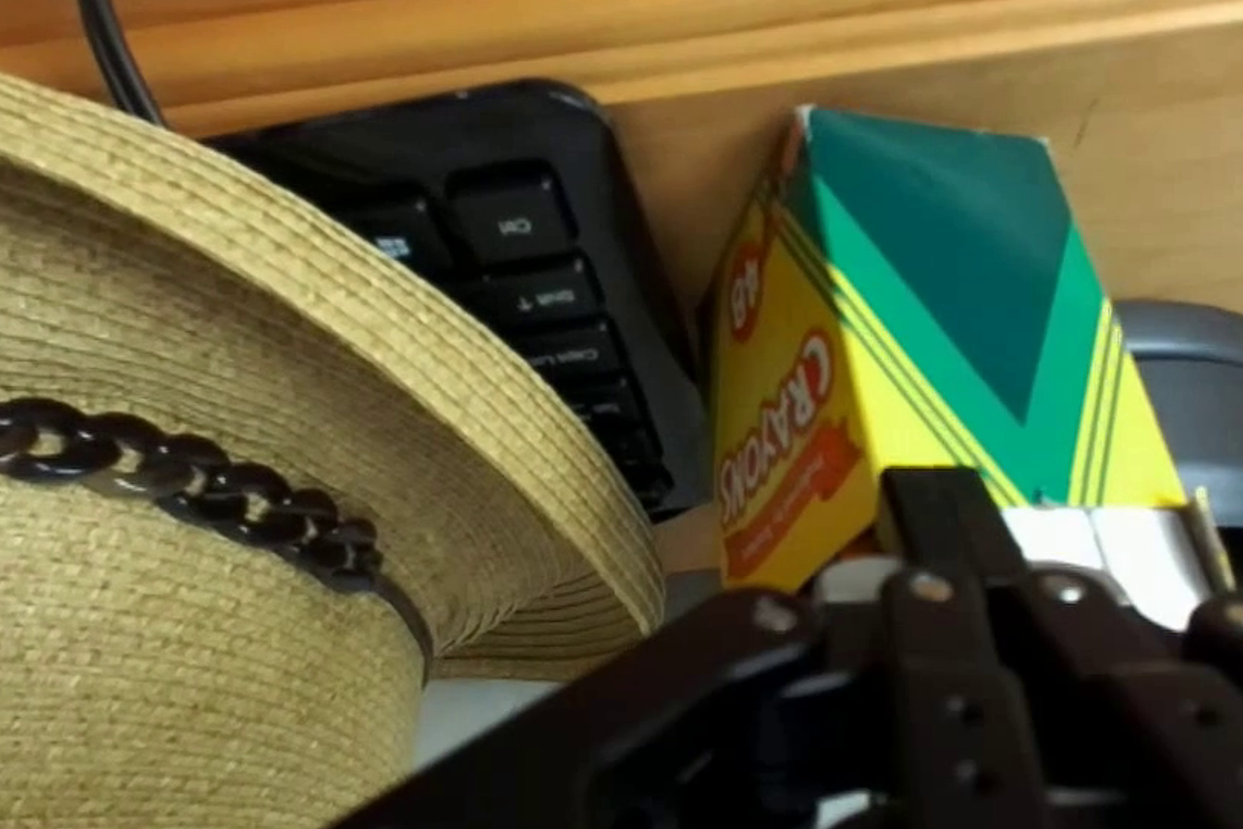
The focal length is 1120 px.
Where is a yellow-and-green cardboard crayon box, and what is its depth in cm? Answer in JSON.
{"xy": [918, 324], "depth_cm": 18.9}
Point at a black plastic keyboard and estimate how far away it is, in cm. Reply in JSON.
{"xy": [544, 270], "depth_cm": 22.0}
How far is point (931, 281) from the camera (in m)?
0.196
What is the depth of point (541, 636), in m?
0.361
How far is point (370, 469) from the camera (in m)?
0.245
